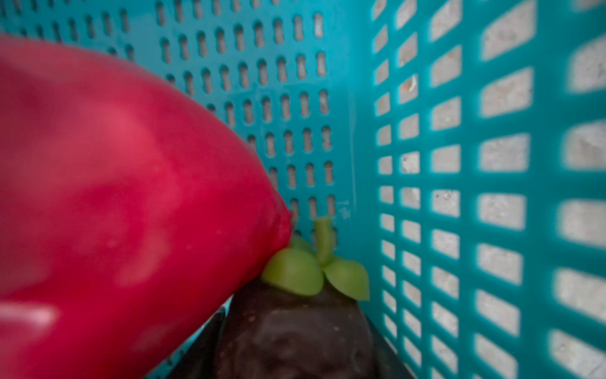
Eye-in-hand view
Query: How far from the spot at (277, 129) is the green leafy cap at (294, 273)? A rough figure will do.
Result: 7 centimetres.
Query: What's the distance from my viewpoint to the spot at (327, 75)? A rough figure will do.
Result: 11 centimetres.
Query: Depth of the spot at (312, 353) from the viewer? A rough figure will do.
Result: 6 centimetres.
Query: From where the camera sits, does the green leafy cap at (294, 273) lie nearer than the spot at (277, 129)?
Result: Yes.
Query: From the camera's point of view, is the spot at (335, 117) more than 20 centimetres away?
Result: No.
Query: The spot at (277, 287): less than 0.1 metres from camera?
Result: Yes.
